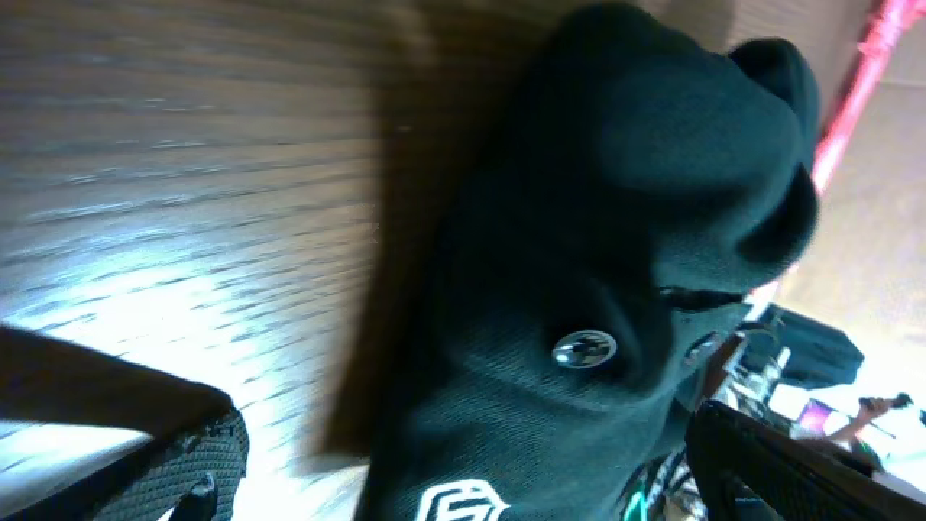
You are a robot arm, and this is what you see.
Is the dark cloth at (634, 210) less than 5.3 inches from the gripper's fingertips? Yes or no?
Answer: yes
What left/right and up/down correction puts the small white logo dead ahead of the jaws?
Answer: right 0.0 inches / down 1.2 inches
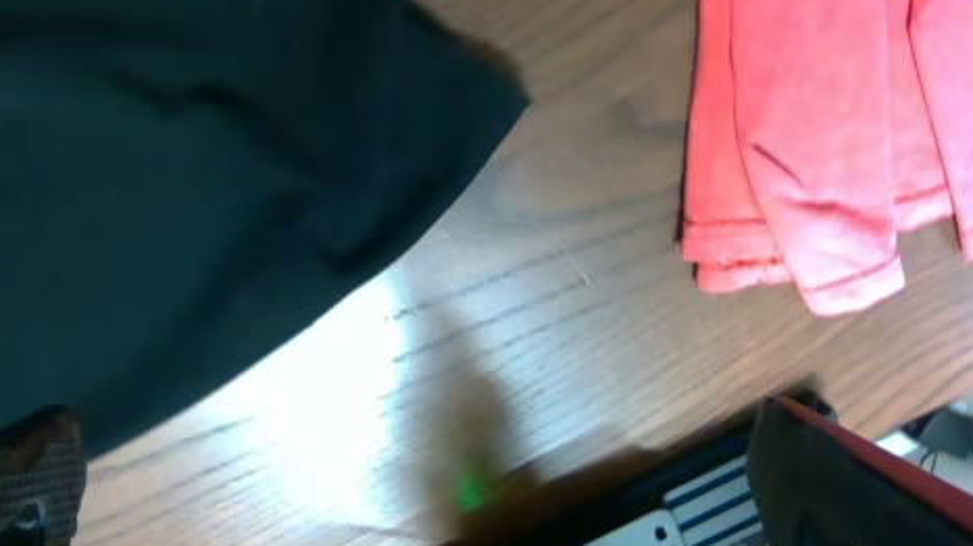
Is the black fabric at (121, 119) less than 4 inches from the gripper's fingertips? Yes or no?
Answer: no
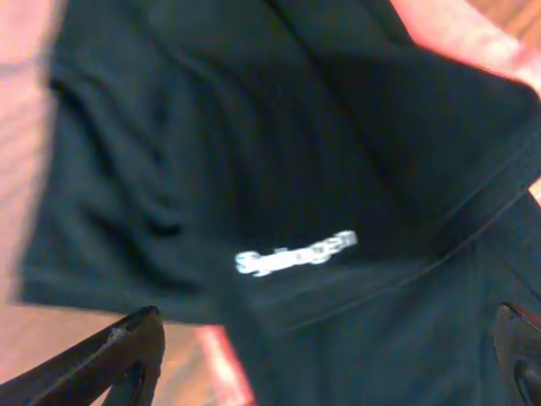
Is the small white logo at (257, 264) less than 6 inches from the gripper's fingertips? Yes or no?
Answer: yes
